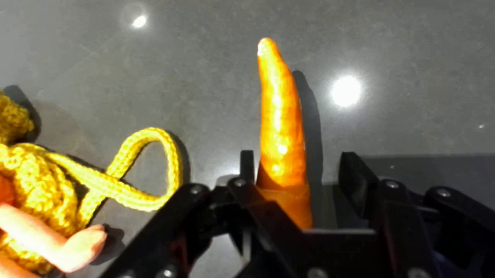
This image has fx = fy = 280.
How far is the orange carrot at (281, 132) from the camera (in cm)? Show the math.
Actual span ~ 2.5 cm
Opposite edges: (260, 135), (303, 131)
Apparent span = sqrt((303 - 260)**2 + (135 - 131)**2) = 43 px
Depth = focal length * actual span / apparent span = 280 * 2.5 / 43 = 16.3 cm
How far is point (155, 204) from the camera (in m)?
0.201
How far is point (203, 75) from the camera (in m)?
0.234
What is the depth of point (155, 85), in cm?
24.3
